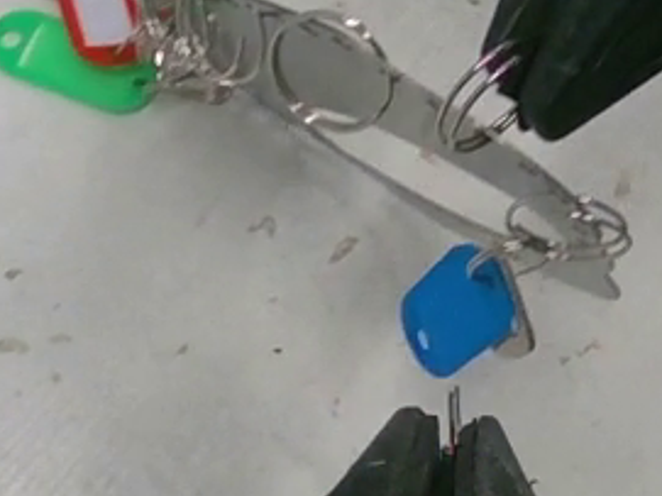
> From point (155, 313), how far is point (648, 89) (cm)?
18.3
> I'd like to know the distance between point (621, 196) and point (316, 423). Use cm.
12.7
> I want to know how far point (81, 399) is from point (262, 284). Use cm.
5.9
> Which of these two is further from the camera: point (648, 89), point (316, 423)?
point (648, 89)
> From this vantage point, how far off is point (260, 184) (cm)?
32.7
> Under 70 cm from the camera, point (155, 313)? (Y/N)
Y
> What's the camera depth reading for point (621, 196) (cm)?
34.4
